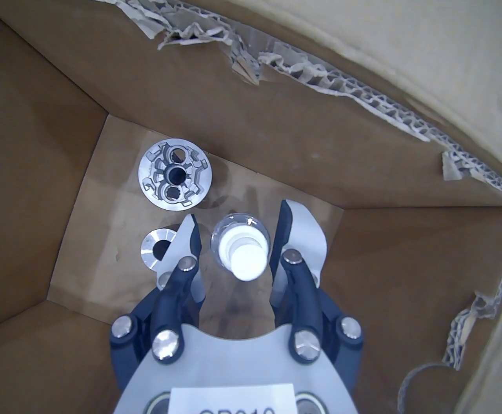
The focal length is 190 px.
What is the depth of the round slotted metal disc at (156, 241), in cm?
16.6
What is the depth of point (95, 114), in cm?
17.5
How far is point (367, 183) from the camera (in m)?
0.131
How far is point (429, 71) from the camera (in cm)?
5.9
